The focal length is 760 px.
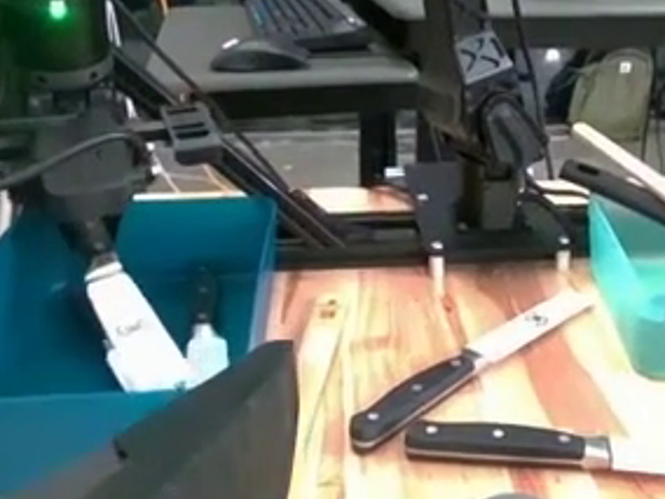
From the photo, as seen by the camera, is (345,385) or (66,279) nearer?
(345,385)

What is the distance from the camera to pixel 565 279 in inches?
23.83

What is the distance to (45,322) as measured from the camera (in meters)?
0.58

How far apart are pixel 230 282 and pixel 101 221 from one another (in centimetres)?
14.7

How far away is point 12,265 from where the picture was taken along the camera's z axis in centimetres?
56.2

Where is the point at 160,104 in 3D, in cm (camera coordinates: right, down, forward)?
(-12.6, -10.9, 58.9)

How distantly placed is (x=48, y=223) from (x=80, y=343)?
4.29 inches

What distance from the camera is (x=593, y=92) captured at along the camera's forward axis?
3523 millimetres

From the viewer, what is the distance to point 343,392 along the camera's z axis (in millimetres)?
487

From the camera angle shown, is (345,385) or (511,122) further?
(511,122)

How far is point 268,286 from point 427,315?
4.69 inches

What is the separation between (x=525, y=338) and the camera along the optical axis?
0.52 m

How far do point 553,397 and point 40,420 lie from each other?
0.946 ft

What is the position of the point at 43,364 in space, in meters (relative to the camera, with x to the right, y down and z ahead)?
(-0.190, 0.076, 0.538)

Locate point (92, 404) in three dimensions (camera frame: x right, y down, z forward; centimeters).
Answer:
(-11.3, 7.4, 38.6)

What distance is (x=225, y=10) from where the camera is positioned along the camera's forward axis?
1.48 m

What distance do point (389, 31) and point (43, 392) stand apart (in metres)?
0.78

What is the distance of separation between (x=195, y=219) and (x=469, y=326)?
23.1 cm

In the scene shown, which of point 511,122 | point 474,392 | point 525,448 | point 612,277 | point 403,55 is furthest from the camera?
point 403,55

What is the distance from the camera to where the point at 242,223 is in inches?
24.14

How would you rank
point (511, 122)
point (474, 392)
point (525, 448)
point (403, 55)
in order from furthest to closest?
point (403, 55) → point (511, 122) → point (474, 392) → point (525, 448)

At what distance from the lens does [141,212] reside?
61.7 centimetres

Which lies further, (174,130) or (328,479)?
(174,130)
